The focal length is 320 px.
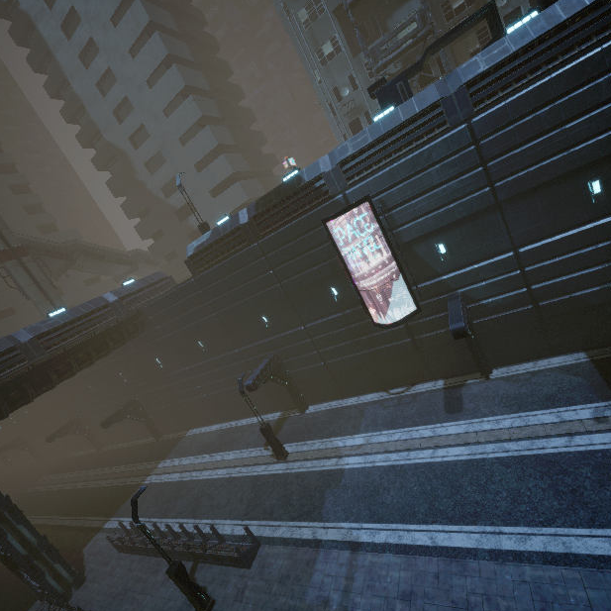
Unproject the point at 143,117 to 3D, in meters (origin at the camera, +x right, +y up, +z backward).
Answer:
(-17.39, 20.13, -34.02)

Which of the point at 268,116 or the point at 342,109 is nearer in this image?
the point at 342,109

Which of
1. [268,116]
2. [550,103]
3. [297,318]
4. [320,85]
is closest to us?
[550,103]

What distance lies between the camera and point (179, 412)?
29601 millimetres

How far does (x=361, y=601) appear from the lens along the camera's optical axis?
10.4 metres

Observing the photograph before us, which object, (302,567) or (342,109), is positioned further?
(342,109)

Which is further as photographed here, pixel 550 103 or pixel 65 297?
pixel 65 297

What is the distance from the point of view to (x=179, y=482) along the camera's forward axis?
22404 millimetres

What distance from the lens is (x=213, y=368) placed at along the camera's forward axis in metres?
25.2

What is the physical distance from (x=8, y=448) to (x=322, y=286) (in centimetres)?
5351

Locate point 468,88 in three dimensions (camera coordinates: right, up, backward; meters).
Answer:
(6.75, 8.95, -13.15)

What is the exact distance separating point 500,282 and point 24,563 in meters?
27.8

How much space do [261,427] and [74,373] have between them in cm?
1318

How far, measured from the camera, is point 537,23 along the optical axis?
39.0 ft

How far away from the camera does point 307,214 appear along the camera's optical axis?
1725 cm

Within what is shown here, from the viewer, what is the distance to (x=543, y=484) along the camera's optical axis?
10.9 metres

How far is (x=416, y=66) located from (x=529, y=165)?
7.39m

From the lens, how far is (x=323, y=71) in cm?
2656

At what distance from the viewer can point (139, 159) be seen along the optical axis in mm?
36375

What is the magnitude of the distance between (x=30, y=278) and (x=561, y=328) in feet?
132

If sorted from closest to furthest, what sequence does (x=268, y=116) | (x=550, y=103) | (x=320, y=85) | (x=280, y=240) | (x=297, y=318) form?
1. (x=550, y=103)
2. (x=280, y=240)
3. (x=297, y=318)
4. (x=320, y=85)
5. (x=268, y=116)

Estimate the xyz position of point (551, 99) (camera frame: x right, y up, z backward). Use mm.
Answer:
(9283, 7776, -12032)

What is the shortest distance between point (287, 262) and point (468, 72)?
39.3ft
